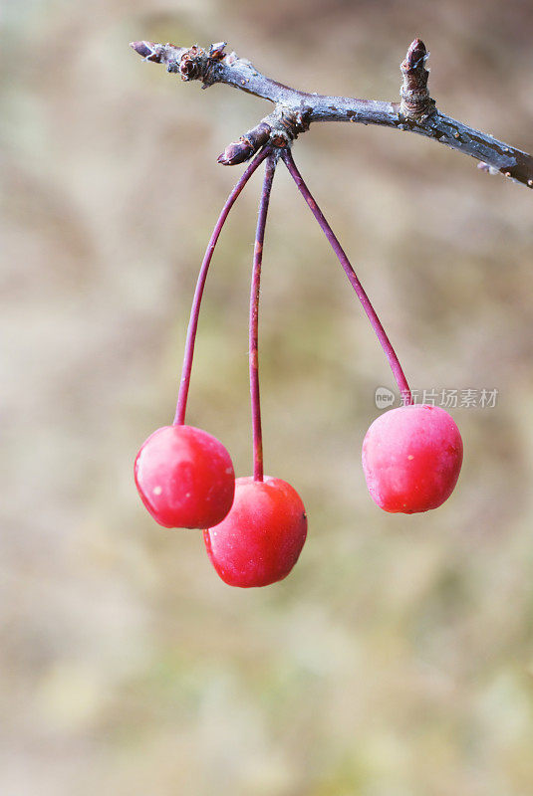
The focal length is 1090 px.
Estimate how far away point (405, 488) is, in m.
0.115
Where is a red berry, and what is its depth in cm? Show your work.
Position in the image: (258, 533)
Opposite edges: (230, 585), (286, 482)
Size in the image = √((286 - 230)² + (585 - 482)²) = 117 px
Real size ≈ 1.3 cm
Depth = focal length · real size / size in the image = 1090 · 1.3 / 117 = 12.1 cm
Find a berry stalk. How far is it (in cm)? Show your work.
Position in the image: (255, 318)
Opposite edges: (255, 480), (270, 154)
Size in the image = √((270 - 255)² + (480 - 154)²) = 326 px
Real size ≈ 3.6 cm
Depth = focal length · real size / size in the image = 1090 · 3.6 / 326 = 12.0 cm
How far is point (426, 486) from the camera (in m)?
0.115
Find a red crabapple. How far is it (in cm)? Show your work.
Position in the image: (411, 458)
Opposite edges: (394, 511), (429, 406)
Size in the image = √((429 - 394)² + (511 - 406)²) = 111 px
Real size ≈ 1.2 cm
Depth = focal length · real size / size in the image = 1090 · 1.2 / 111 = 11.8 cm
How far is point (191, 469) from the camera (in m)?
0.109
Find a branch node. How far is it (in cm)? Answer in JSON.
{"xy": [415, 84], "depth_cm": 11.5}
